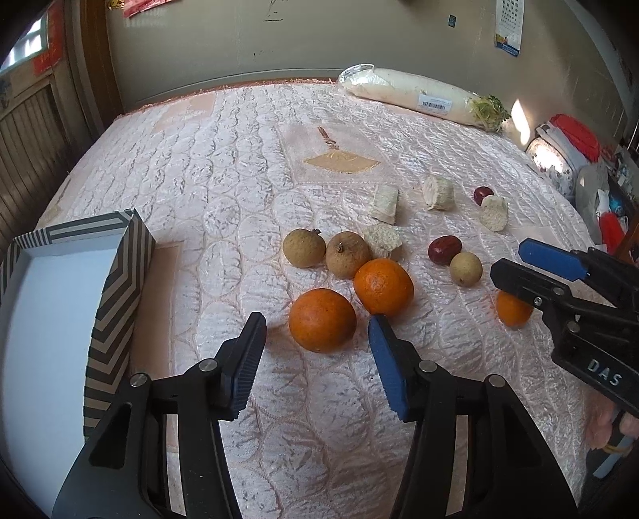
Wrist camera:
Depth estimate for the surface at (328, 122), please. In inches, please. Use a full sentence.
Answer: The surface at (328, 122) sits 11.3in from the camera.
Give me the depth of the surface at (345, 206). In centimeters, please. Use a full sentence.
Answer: Relative to the camera, the surface at (345, 206) sits at a depth of 19.1cm.
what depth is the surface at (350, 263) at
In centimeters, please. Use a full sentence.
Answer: In this image, the depth of the surface at (350, 263) is roughly 13.7cm.
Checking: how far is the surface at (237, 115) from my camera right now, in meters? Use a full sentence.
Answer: The camera sees the surface at (237, 115) at a depth of 0.293m.
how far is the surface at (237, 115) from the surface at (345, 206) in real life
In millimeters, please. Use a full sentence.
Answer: Taking depth into account, the surface at (345, 206) and the surface at (237, 115) are 236mm apart.
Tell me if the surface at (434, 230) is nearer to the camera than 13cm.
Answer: No
